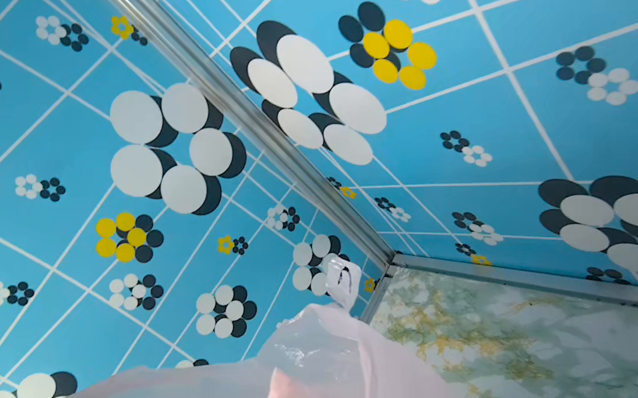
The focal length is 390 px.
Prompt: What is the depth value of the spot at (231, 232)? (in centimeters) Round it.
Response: 72

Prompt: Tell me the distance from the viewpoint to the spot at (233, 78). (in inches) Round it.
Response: 26

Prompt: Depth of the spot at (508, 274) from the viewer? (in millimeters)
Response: 655

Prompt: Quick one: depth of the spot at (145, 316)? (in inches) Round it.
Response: 25

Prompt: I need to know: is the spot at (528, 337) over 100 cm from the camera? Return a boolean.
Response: false

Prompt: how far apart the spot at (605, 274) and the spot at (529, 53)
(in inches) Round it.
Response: 14

